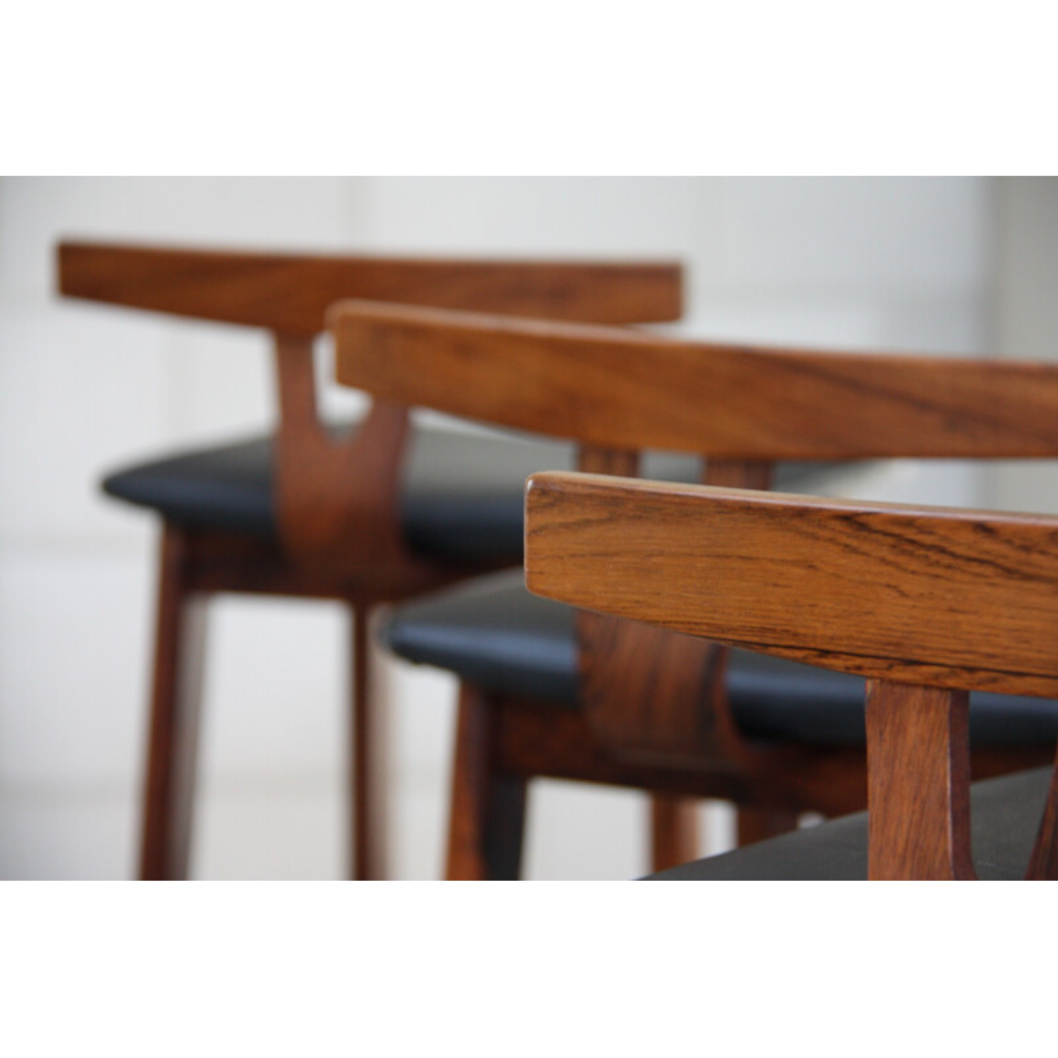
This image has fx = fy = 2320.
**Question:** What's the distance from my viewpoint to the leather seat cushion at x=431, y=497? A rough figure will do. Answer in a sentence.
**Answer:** From the viewpoint of this photo, the leather seat cushion at x=431, y=497 is 141 centimetres away.

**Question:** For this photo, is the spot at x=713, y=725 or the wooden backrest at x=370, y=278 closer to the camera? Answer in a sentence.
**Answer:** Between the spot at x=713, y=725 and the wooden backrest at x=370, y=278, the lens is nearest to the spot at x=713, y=725.

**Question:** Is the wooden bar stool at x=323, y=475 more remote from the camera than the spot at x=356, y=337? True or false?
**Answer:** True.

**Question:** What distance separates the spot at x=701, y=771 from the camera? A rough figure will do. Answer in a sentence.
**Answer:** The z-distance from the camera to the spot at x=701, y=771 is 118 centimetres.

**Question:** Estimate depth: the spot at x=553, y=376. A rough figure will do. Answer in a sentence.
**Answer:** The depth at the spot at x=553, y=376 is 112 centimetres.

